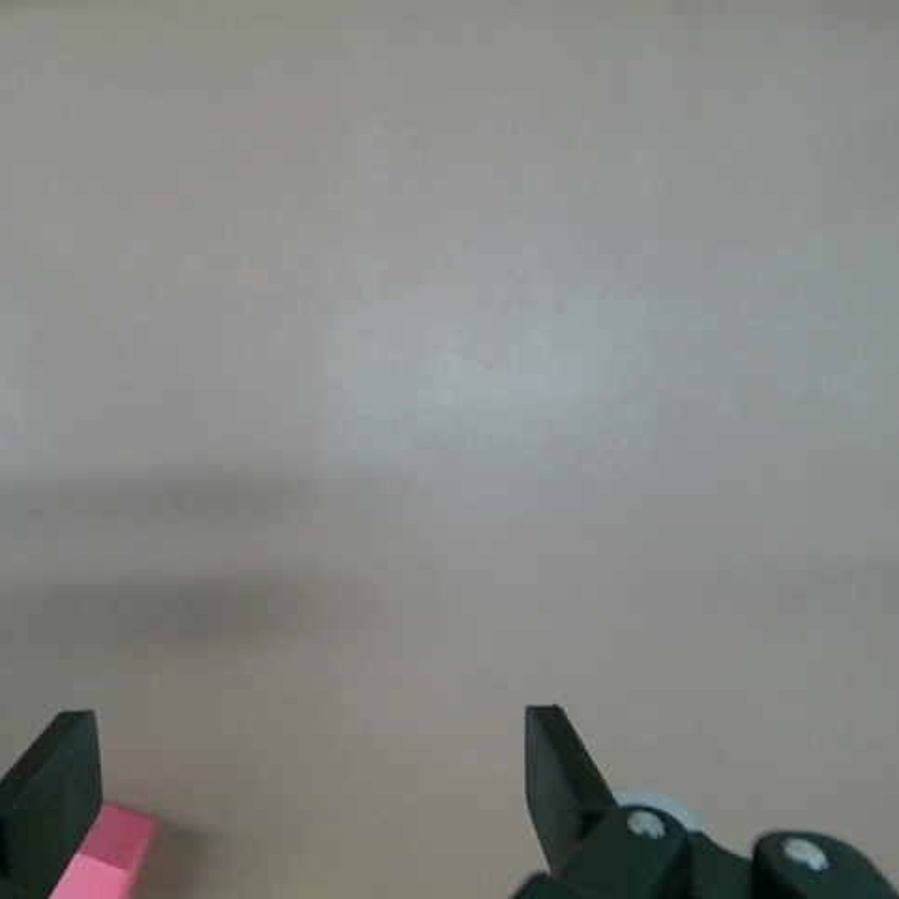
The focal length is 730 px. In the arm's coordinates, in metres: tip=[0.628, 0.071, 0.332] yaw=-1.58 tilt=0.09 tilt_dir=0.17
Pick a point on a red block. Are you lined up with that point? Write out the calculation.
Red block: at (102, 871)
Spot straight below the gripper: (350, 526)
Offset right in the image ≈ -0.157 m
Offset up in the image ≈ -0.208 m
Image right, in the arm's axes = (cos(yaw), sin(yaw)) = (cos(-1.58), sin(-1.58)) = (-0.009, -1.000)
Image up, in the arm's axes = (-sin(yaw), cos(yaw)) = (1.000, -0.009)
Move = offset right * image right + offset up * image up = -0.157 * (-0.009, -1.000) + (-0.208) * (1.000, -0.009) = (-0.207, 0.159) m
New position = tip + move = (0.628, 0.071) + (-0.207, 0.159) = (0.421, 0.230) m
Length of the move = sqrt((-0.207)^2 + 0.159^2) = 0.261 m
Lined up (within 0.02 m)? 0.261 >= 0.02, so no
